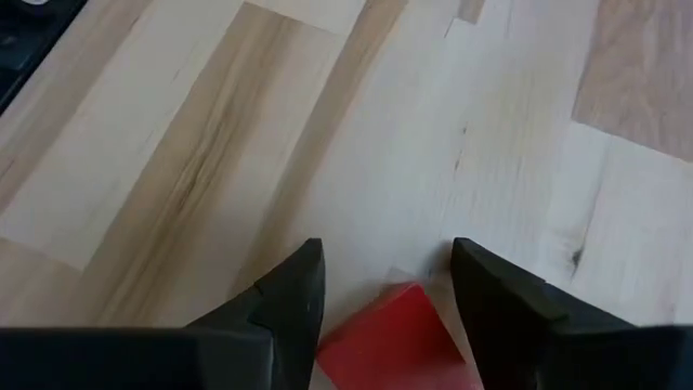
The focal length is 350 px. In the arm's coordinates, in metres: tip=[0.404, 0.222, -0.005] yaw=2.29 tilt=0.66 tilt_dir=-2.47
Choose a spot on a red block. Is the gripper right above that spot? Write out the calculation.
Red block: pixel (395, 336)
Going straight down, the gripper lands at: (387, 256)
Gap right in the picture ≈ 0.001 m
Gap up in the picture ≈ -0.022 m
Picture right, in the arm's axes = (cos(yaw), sin(yaw)) = (cos(2.29), sin(2.29)) = (-0.659, 0.752)
Picture up, in the arm's axes = (-sin(yaw), cos(yaw)) = (-0.752, -0.659)
Move = gap right · picture right + gap up · picture up = 0.001 · (-0.659, 0.752) + (-0.022) · (-0.752, -0.659) = (0.016, 0.015) m
Goal = tip + move = (0.404, 0.222) + (0.016, 0.015) = (0.420, 0.237) m
Length of the move = √(0.016² + 0.015²) = 0.022 m
Lined up (within 0.02 m)? 0.022 ≥ 0.02, so no
